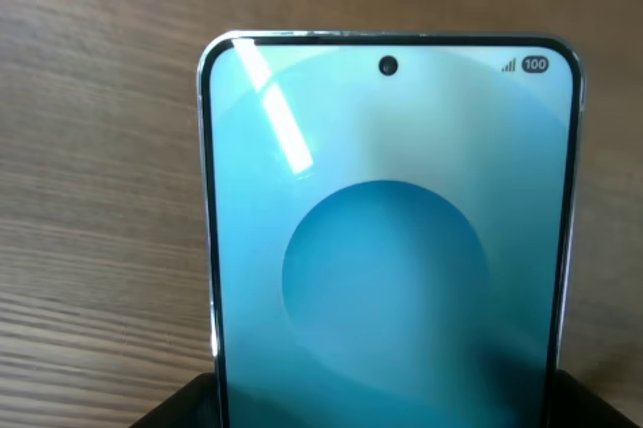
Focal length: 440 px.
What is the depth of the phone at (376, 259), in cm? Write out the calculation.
Real size ≈ 6.8 cm
Opposite edges: (210, 259), (566, 259)
Apparent size = 566 - 210 = 356 px
Depth = focal length × real size / apparent size = 440 × 6.8 / 356 = 8.4 cm
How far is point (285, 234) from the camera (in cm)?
8.3
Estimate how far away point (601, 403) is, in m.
0.077
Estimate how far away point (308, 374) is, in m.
0.089
